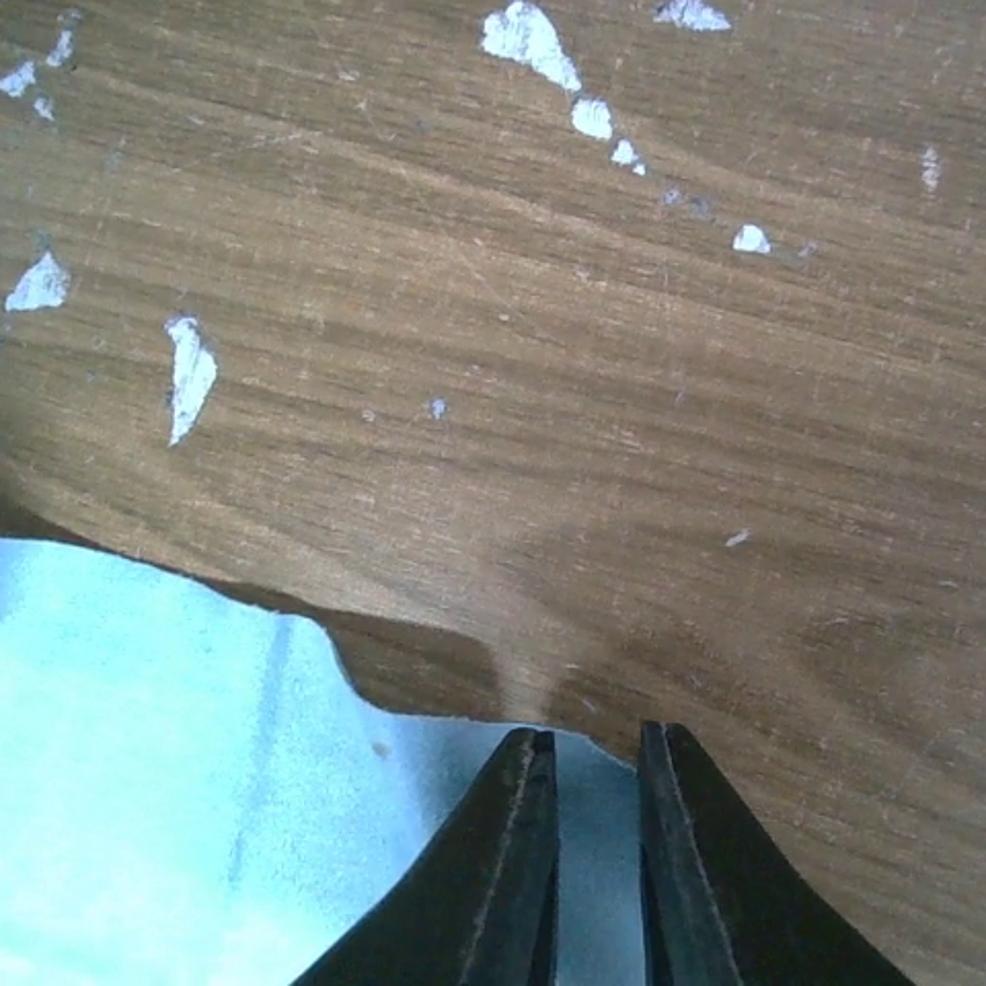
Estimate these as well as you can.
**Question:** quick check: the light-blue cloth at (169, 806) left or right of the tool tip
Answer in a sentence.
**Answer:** To grasp the light-blue cloth at (169, 806), the jaws have to slide left.

